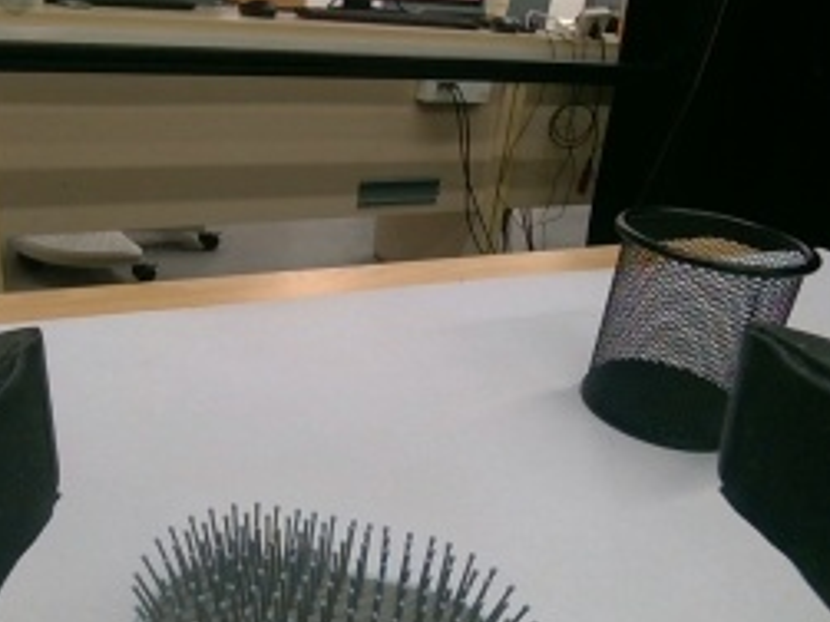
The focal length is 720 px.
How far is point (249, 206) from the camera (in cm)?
157.3
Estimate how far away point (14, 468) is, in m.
0.081
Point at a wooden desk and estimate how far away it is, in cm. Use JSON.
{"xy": [243, 130], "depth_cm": 148.5}
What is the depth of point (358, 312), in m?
0.474
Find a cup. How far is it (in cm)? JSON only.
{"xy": [689, 325], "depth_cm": 32.9}
